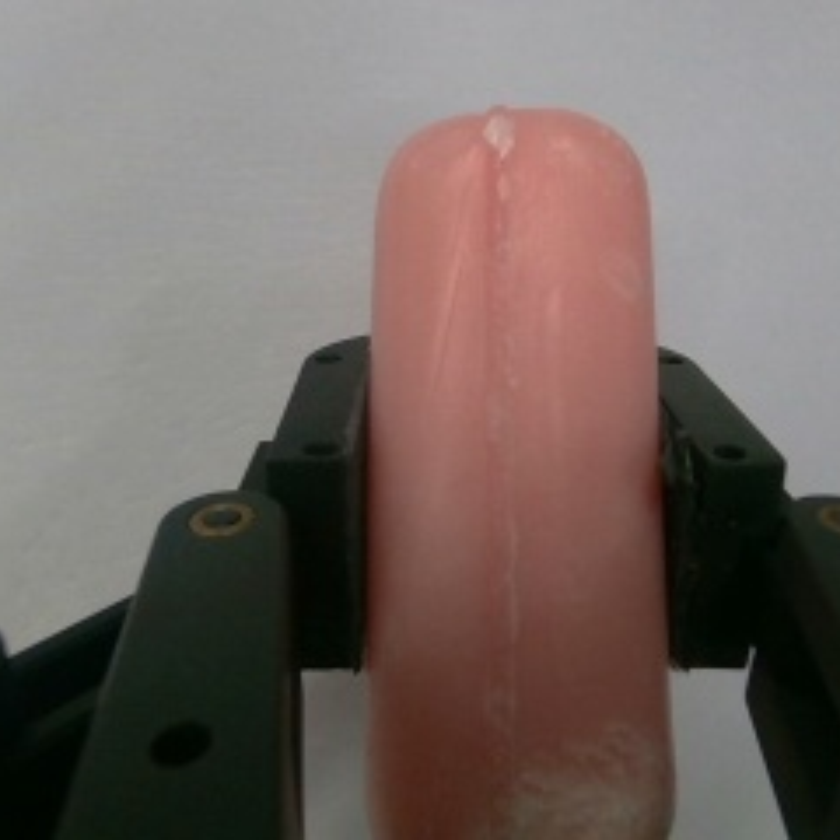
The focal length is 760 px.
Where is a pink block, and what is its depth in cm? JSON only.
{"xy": [519, 747], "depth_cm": 7.6}
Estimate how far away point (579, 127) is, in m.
0.091
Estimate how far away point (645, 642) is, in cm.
8.1
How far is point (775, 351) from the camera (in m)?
0.146
